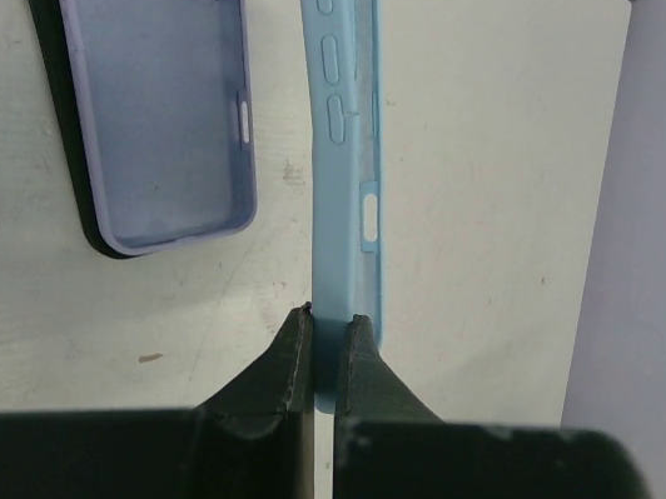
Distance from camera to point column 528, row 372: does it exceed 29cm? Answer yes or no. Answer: yes
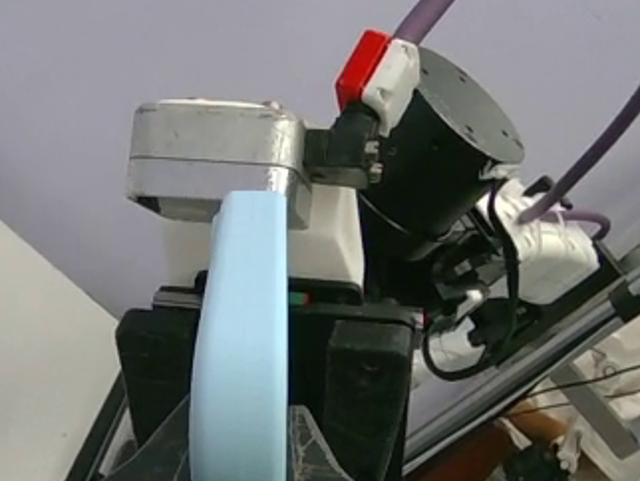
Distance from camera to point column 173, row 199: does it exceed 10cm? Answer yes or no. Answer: yes
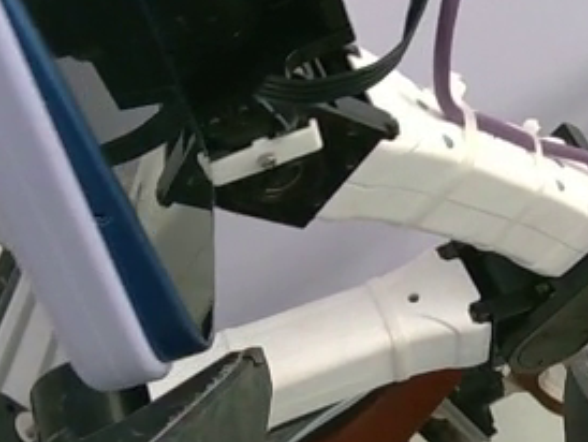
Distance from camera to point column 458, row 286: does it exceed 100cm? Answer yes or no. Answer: no
